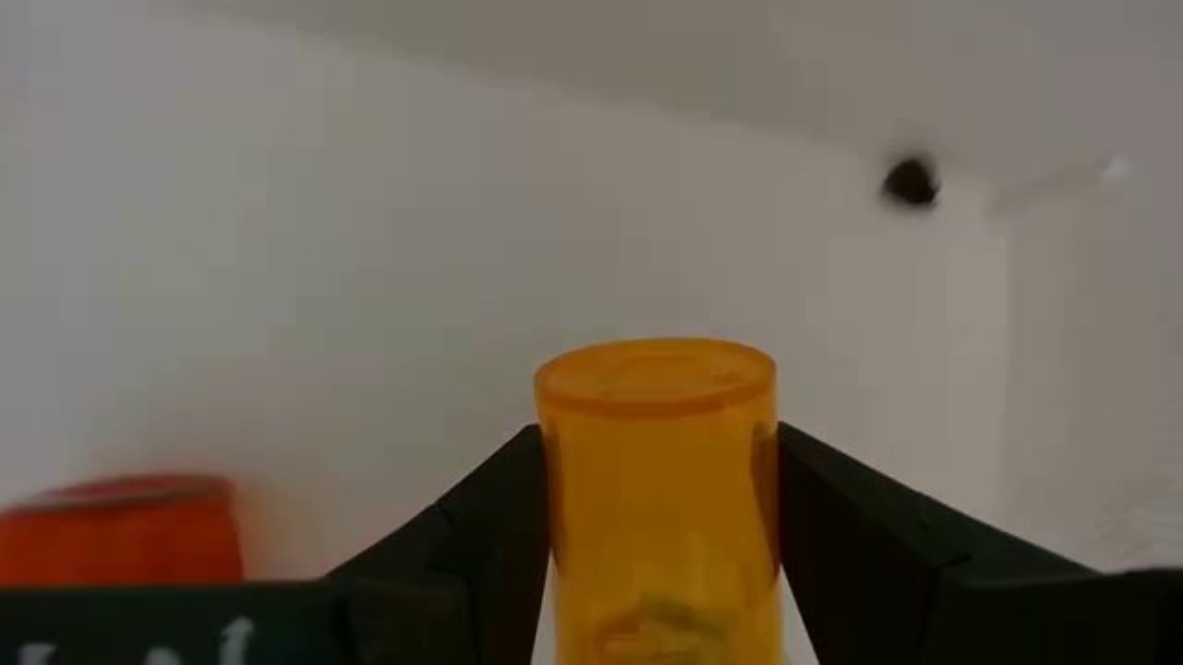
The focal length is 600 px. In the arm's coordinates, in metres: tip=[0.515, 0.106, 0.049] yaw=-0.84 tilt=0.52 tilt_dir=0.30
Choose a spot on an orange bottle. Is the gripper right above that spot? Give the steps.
Orange bottle: pixel (658, 483)
Going straight down, the gripper lands at: (651, 442)
Offset right in the picture ≈ -0.006 m
Offset up in the picture ≈ -0.004 m
Picture right, in the arm's axes = (cos(yaw), sin(yaw)) = (cos(-0.84), sin(-0.84)) = (0.667, -0.745)
Picture up, in the arm's axes = (-sin(yaw), cos(yaw)) = (0.745, 0.667)
Move = offset right * picture right + offset up * picture up = -0.006 * (0.667, -0.745) + (-0.004) * (0.745, 0.667) = (-0.007, 0.002) m
Goal = tip + move = (0.515, 0.106) + (-0.007, 0.002) = (0.508, 0.108) m
Distance to move = sqrt((-0.007)^2 + 0.002^2) = 0.007 m
Lined up (within 0.02 m)? 0.007 < 0.02, so yes
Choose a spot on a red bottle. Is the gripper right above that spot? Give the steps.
Red bottle: pixel (121, 527)
Going straight down, the gripper lands at: (651, 442)
Offset right in the picture ≈ -0.097 m
Offset up in the picture ≈ -0.017 m
Picture right, in the arm's axes = (cos(yaw), sin(yaw)) = (cos(-0.84), sin(-0.84)) = (0.667, -0.745)
Picture up, in the arm's axes = (-sin(yaw), cos(yaw)) = (0.745, 0.667)
Move = offset right * picture right + offset up * picture up = -0.097 * (0.667, -0.745) + (-0.017) * (0.745, 0.667) = (-0.077, 0.061) m
Goal = tip + move = (0.515, 0.106) + (-0.077, 0.061) = (0.438, 0.167) m
Distance to move = sqrt((-0.077)^2 + 0.061^2) = 0.098 m
Lined up (within 0.02 m)? 0.098 >= 0.02, so no
